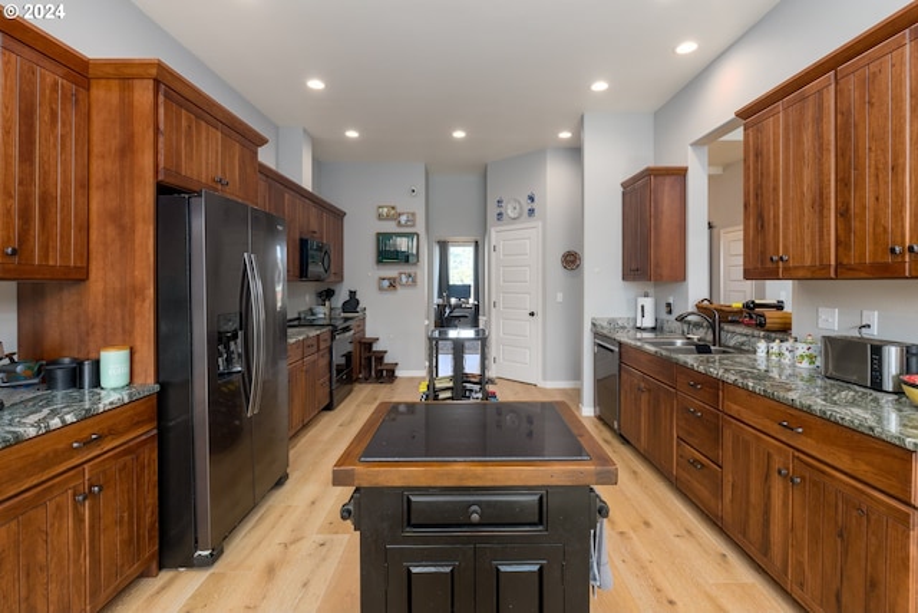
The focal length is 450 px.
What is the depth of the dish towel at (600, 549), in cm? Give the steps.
Opposite edges: (599, 517), (602, 590)
Actual span ≈ 22.9 cm
Span in pixels = sqrt((602 - 599)^2 + (590 - 517)^2) = 73 px
Depth = focal length * actual span / span in pixels = 450 * 22.9 / 73 = 141.2 cm
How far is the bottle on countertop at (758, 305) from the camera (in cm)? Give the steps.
Opposite edges: (725, 304), (784, 305)
Actual span ≈ 42.0 cm
Span in pixels = sqrt((784 - 725)^2 + (305 - 304)^2) = 59 px
Depth = focal length * actual span / span in pixels = 450 * 42.0 / 59 = 320.3 cm
